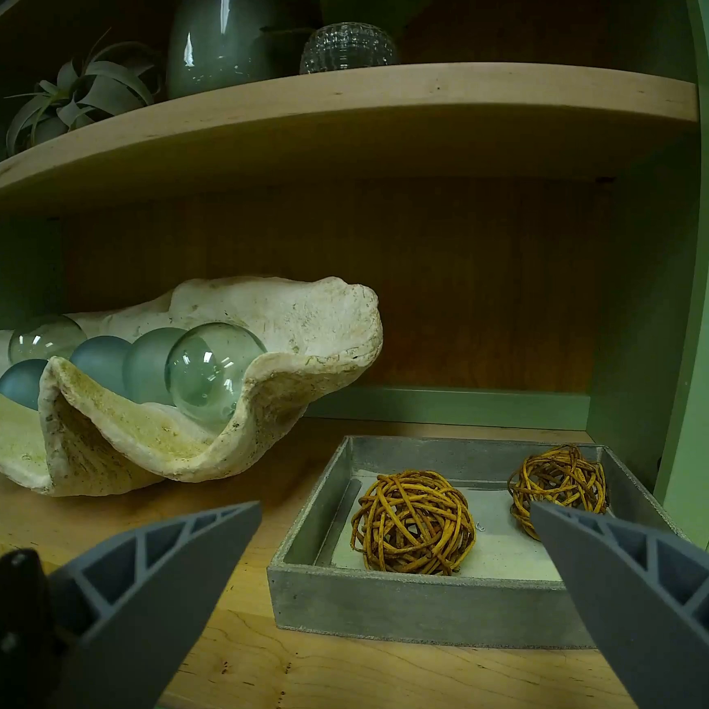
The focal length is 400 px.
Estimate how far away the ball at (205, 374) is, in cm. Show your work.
Actual size ~ 9.2 cm
Endpoints: (185, 414), (231, 324)
Size in the image = sqrt((231 - 185)**2 + (414 - 324)**2) = 101 px
Distance = focal length * actual size / size in the image = 400 * 9.2 / 101 = 36.4 cm
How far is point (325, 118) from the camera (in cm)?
26.8
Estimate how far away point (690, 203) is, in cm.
27.7
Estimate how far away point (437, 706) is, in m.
0.193
